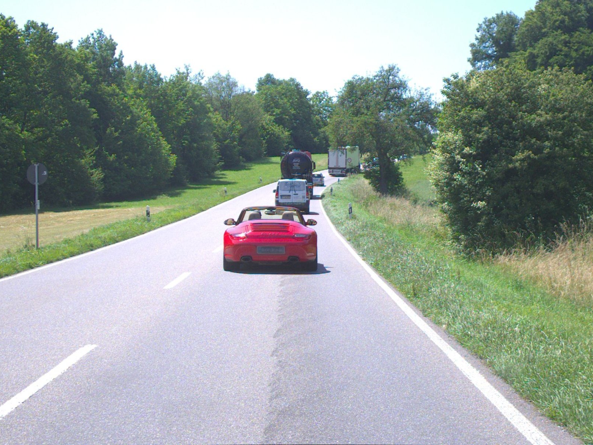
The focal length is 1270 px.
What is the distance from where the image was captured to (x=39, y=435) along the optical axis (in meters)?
8.20

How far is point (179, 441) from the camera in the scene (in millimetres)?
8023

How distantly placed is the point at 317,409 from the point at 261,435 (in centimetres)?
105

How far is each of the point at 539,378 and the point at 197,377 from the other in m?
2.95

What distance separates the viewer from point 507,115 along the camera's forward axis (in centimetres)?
3448

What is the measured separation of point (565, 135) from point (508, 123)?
1.76 m

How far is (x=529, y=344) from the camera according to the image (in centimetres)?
1121

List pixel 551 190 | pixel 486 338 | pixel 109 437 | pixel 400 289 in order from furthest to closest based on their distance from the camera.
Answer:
pixel 551 190 > pixel 400 289 > pixel 486 338 > pixel 109 437

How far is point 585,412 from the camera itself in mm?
8352

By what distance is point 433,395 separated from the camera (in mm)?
9887

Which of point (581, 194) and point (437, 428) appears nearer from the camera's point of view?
point (437, 428)

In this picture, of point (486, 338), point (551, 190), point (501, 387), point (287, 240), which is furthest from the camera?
point (551, 190)

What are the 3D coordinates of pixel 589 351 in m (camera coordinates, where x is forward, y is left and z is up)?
(11.51, -2.66, -1.16)

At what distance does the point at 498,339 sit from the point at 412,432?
13.5ft

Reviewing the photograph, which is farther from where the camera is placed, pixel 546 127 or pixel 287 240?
pixel 546 127

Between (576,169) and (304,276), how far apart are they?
1259cm

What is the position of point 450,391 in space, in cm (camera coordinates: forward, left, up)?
(1009, -122, -133)

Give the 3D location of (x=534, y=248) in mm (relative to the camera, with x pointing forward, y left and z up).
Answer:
(32540, -6094, -661)

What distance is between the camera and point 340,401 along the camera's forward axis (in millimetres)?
9535

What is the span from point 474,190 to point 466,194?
1.76 feet

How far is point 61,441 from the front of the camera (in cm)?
804

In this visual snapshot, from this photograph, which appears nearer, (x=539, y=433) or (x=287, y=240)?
(x=539, y=433)

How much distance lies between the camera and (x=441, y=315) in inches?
626
